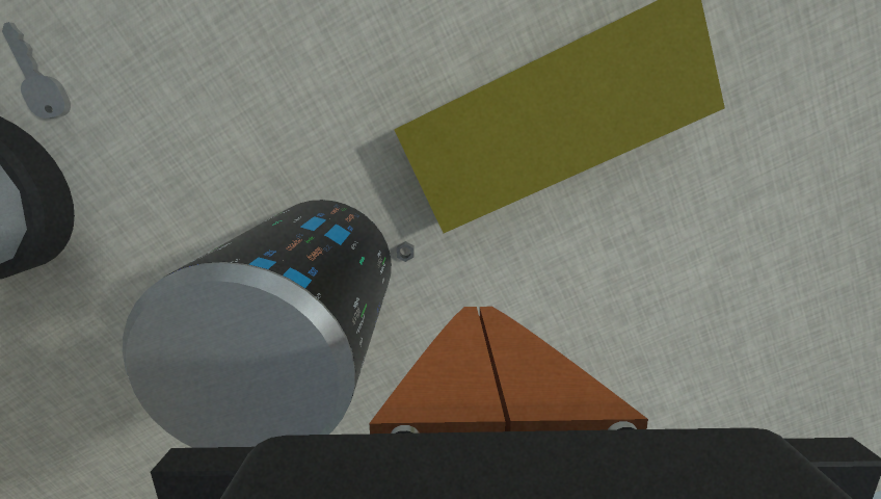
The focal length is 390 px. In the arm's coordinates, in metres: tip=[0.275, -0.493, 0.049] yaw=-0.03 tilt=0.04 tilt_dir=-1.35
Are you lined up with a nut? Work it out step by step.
Nut: at (402, 256)
Going straight down, the gripper lands at: (460, 233)
Error right in the picture ≈ -0.034 m
Error up in the picture ≈ -0.012 m
Picture right, in the arm's axes = (cos(yaw), sin(yaw)) = (cos(-0.03), sin(-0.03)) = (1.000, -0.030)
Picture up, in the arm's axes = (-sin(yaw), cos(yaw)) = (0.030, 1.000)
Move = error right × picture right + error up × picture up = -0.034 × (1.000, -0.030) + (-0.012) × (0.030, 1.000) = (-0.034, -0.011) m
New position = tip + move = (0.275, -0.493) + (-0.034, -0.011) = (0.241, -0.504) m
Distance to move = √((-0.034)² + (-0.011)²) = 0.036 m
Lined up (within 0.02 m)? 0.036 ≥ 0.02, so no
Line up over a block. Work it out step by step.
Block: at (565, 112)
Going straight down, the gripper lands at: (460, 233)
Error right in the picture ≈ 0.046 m
Error up in the picture ≈ 0.063 m
Picture right, in the arm's axes = (cos(yaw), sin(yaw)) = (cos(-0.03), sin(-0.03)) = (1.000, -0.030)
Picture up, in the arm's axes = (-sin(yaw), cos(yaw)) = (0.030, 1.000)
Move = error right × picture right + error up × picture up = 0.046 × (1.000, -0.030) + 0.063 × (0.030, 1.000) = (0.048, 0.062) m
New position = tip + move = (0.275, -0.493) + (0.048, 0.062) = (0.323, -0.431) m
Distance to move = √(0.048² + 0.062²) = 0.078 m
Lined up already (within 0.02 m)? 0.078 ≥ 0.02, so no
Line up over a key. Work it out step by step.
Key: at (35, 82)
Going straight down, the gripper lands at: (460, 233)
Error right in the picture ≈ -0.213 m
Error up in the picture ≈ 0.084 m
Picture right, in the arm's axes = (cos(yaw), sin(yaw)) = (cos(-0.03), sin(-0.03)) = (1.000, -0.030)
Picture up, in the arm's axes = (-sin(yaw), cos(yaw)) = (0.030, 1.000)
Move = error right × picture right + error up × picture up = -0.213 × (1.000, -0.030) + 0.084 × (0.030, 1.000) = (-0.210, 0.090) m
New position = tip + move = (0.275, -0.493) + (-0.210, 0.090) = (0.065, -0.403) m
Distance to move = √((-0.210)² + 0.090²) = 0.228 m
Lined up already (within 0.02 m)? 0.228 ≥ 0.02, so no
